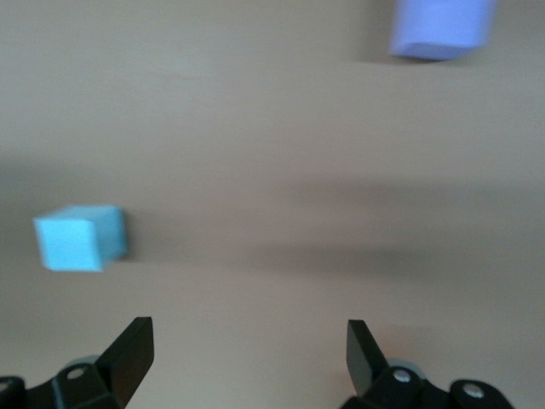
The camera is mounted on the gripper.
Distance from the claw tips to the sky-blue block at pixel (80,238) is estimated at 270mm.
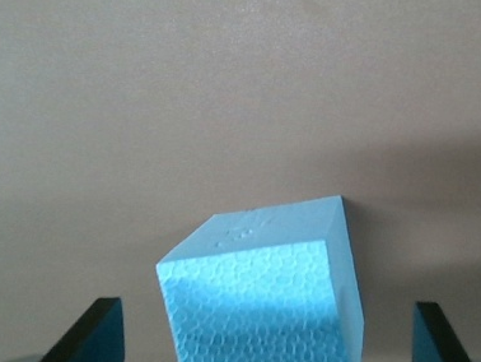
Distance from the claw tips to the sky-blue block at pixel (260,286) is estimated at 23mm.
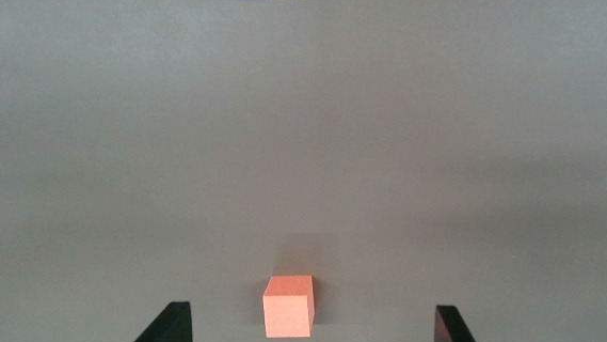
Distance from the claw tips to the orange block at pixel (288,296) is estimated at 409mm.
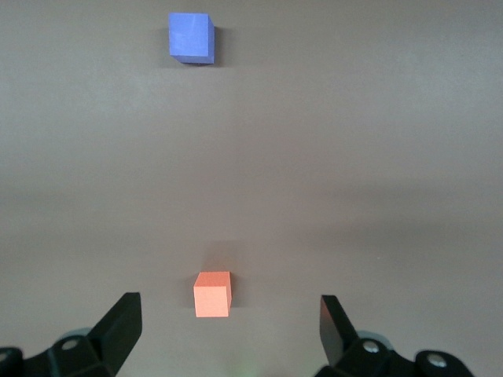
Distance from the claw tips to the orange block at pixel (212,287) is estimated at 408mm.
